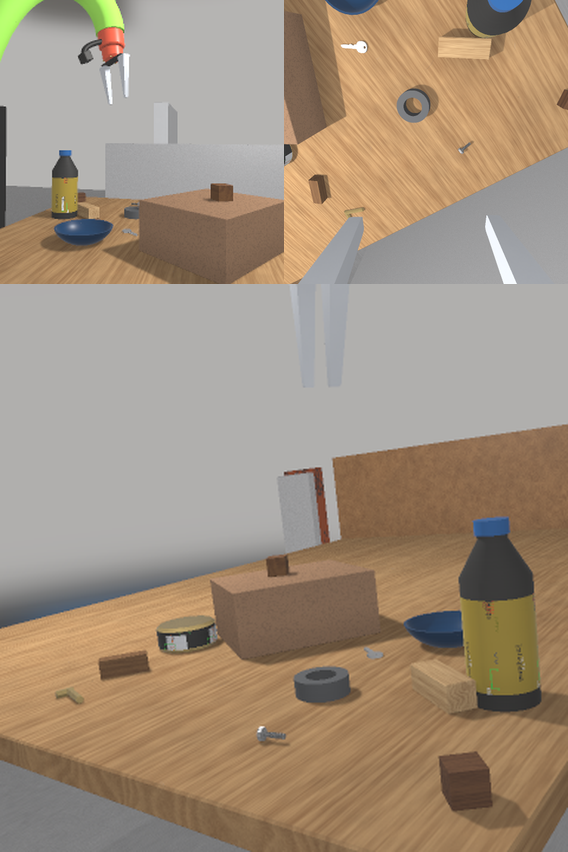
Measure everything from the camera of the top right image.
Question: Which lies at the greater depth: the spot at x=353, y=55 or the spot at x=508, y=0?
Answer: spot at x=353, y=55

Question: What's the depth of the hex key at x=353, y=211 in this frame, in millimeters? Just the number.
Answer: 507

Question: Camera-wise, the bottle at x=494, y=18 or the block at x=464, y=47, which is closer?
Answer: bottle

